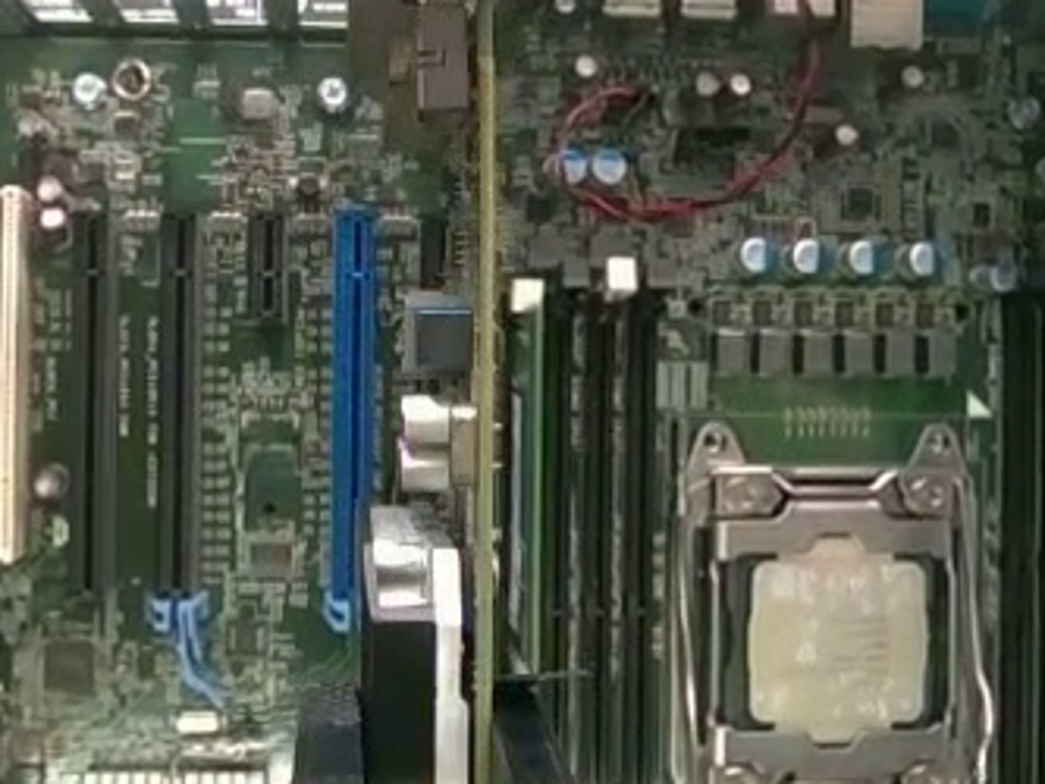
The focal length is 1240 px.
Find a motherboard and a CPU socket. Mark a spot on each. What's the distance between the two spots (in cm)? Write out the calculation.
Motherboard: pixel (218, 199), depth ≈ 29.6 cm
CPU socket: pixel (833, 622), depth ≈ 29.3 cm
Difference in the image plane ≈ 17.8 cm
Depth difference = 29.6 - 29.3 = 0.3 cm
Distance = √(difference in the image plane² + depth difference²) = √(17.8² + 0.3²) = 17.8 cm
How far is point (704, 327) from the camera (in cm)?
29.9
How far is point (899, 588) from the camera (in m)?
0.29
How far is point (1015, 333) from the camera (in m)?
0.30
